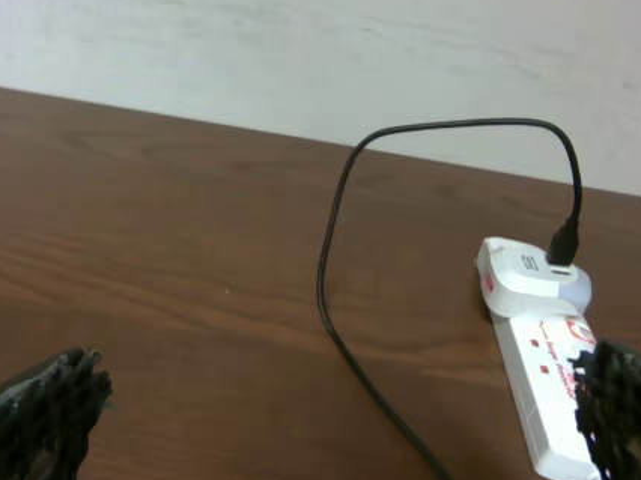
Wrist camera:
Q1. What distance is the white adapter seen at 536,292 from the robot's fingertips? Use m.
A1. 0.272

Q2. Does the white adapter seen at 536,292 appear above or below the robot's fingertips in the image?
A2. above

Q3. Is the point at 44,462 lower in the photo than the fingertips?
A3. yes

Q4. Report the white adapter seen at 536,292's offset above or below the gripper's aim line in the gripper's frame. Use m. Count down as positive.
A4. 0.114

